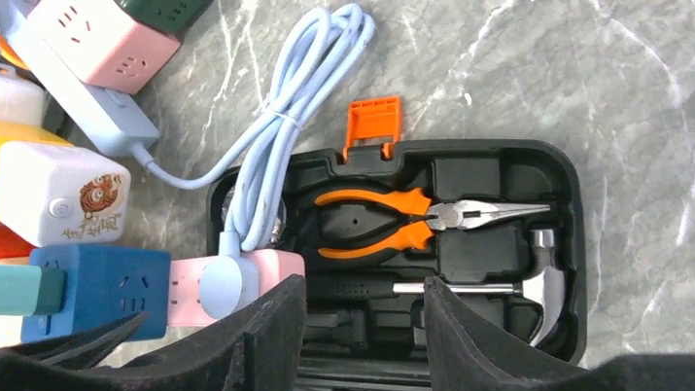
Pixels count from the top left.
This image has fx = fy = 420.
If the teal plug tows the blue cube socket located at 115,274 behind it, which way is the pair heading in the image, left or right? Answer: left
If someone pokes the left side of the teal plug from the camera's perspective, does it slide closer or farther with respect to the blue cube socket located at 115,274? Answer: closer
If an object sitting exactly at the photo's centre swapped places with the pink socket located at 115,53, which way would that object move, left or right? Answer: left
If the image is revealed gradually from the bottom up, which of the pink socket located at 115,53 or the blue cube socket located at 115,274 appears last? Answer: the pink socket
Would a gripper nudging the pink socket located at 115,53 straight to the image's vertical midline push it right or left? Answer: right
